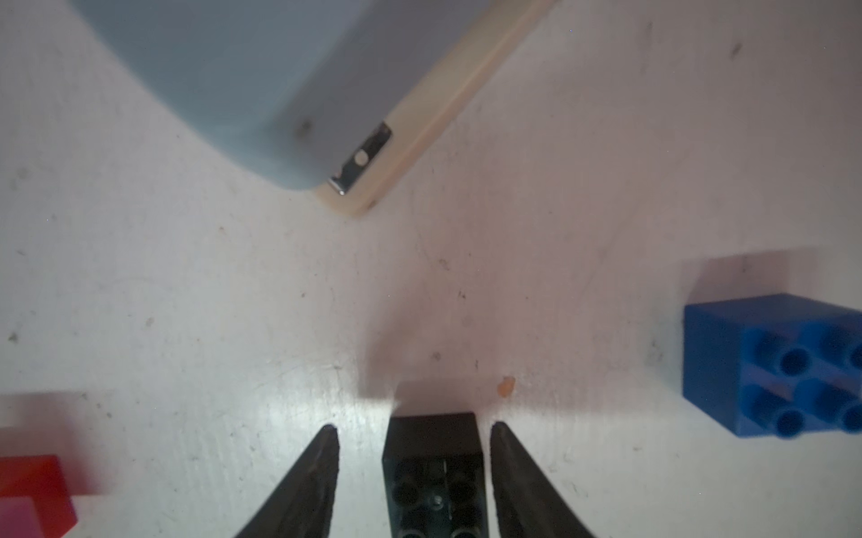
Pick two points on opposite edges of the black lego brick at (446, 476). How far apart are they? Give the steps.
Real size ≈ 3.3 cm
Endpoints: (383, 480), (484, 474)
Size in the image = √((484 - 383)² + (480 - 474)²) = 101 px
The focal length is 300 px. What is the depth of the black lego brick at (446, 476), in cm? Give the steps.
Depth = focal length · real size / size in the image = 300 · 3.3 / 101 = 9.8 cm
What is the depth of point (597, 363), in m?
0.108
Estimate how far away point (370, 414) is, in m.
0.117
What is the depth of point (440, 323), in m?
0.109
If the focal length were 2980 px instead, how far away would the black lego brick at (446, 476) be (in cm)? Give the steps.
Depth = focal length · real size / size in the image = 2980 · 3.3 / 101 = 97.4 cm
